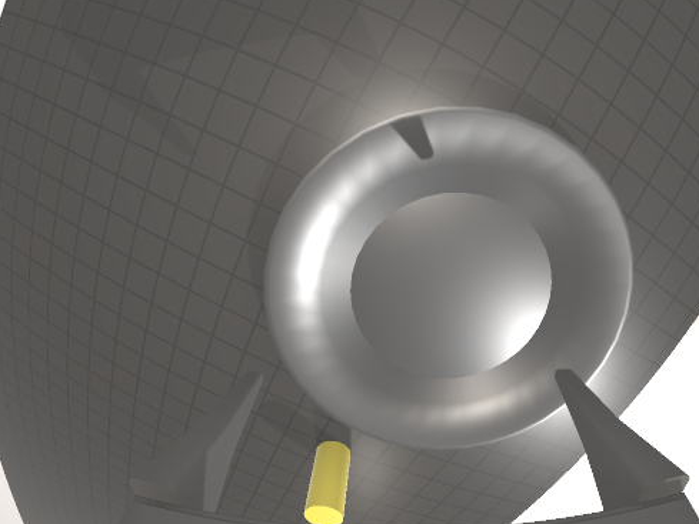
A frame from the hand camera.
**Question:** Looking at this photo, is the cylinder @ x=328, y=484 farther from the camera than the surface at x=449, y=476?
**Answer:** no

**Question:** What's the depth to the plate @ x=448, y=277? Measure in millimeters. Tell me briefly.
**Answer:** The plate @ x=448, y=277 lies at roughly 197 millimeters from the camera.

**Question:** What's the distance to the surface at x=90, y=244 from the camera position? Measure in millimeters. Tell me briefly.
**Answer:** The camera is separated from the surface at x=90, y=244 by 217 millimeters.

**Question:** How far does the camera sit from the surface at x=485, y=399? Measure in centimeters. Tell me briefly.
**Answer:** The distance from the camera to the surface at x=485, y=399 is 21.2 centimeters.

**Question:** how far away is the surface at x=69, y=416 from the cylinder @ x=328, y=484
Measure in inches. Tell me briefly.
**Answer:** The actual distance between the cylinder @ x=328, y=484 and the surface at x=69, y=416 is close to 9.3 inches.

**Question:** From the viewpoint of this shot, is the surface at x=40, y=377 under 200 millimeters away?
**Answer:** no

